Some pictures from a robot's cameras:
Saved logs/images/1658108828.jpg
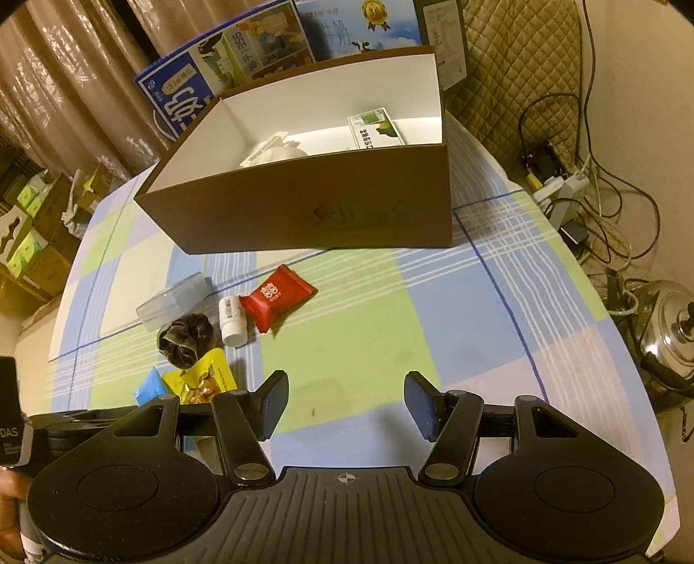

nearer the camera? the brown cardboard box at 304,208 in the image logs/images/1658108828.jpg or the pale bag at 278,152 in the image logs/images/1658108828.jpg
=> The brown cardboard box
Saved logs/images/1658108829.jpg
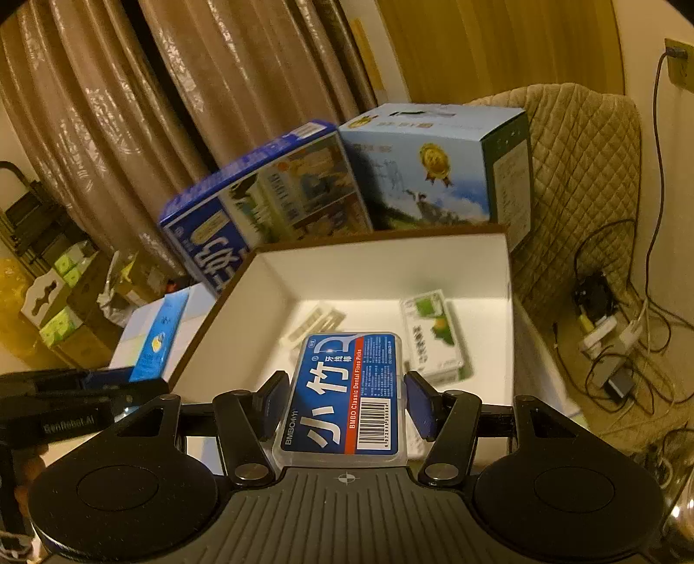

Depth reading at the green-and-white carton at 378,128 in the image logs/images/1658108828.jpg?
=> ~377 millimeters
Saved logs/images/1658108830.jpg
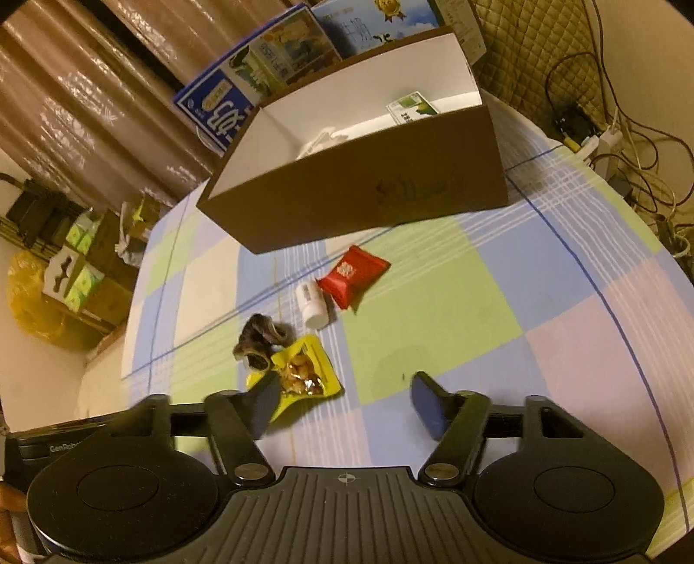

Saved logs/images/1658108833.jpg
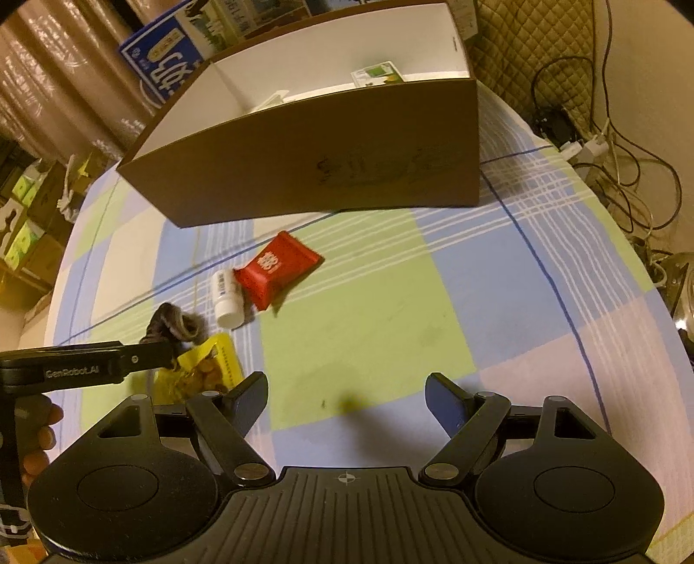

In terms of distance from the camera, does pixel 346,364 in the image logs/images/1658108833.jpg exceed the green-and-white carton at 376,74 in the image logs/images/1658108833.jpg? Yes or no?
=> No
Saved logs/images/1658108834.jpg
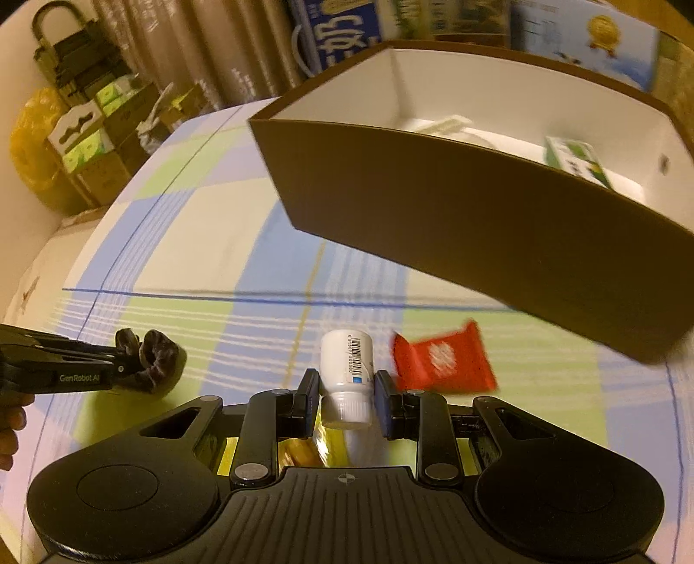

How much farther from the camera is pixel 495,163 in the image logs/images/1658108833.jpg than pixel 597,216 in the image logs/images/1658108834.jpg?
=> 141 millimeters
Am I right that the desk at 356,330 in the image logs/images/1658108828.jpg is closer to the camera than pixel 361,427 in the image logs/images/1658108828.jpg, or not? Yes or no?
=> No
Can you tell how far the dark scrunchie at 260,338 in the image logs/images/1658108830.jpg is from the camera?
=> ~333 millimeters
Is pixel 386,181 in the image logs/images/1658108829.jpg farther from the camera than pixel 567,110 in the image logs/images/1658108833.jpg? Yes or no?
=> No
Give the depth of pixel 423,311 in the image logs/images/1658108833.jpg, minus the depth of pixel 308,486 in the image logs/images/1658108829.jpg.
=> 170 millimeters
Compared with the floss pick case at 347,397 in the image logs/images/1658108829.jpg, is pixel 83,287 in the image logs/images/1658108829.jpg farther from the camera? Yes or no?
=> Yes
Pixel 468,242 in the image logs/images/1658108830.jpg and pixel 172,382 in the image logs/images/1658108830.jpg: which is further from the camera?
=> Pixel 172,382 in the image logs/images/1658108830.jpg
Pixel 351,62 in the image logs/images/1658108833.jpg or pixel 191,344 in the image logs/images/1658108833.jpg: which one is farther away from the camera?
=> Pixel 351,62 in the image logs/images/1658108833.jpg
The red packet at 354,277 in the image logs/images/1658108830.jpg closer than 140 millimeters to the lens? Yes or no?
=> No
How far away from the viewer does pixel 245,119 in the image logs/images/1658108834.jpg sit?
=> ~500 millimeters
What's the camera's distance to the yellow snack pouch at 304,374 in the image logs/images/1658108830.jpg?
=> ~298 millimeters
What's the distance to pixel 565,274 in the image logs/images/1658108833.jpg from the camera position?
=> ~198 millimeters
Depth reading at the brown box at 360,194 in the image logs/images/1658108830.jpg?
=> ~311 millimeters
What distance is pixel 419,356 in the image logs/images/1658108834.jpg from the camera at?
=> ~187 millimeters
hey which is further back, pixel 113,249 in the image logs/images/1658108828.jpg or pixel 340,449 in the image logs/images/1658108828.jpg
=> Pixel 113,249 in the image logs/images/1658108828.jpg
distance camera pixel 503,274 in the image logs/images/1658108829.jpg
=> ~355 millimeters
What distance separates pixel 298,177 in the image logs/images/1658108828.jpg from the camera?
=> ~251 millimeters
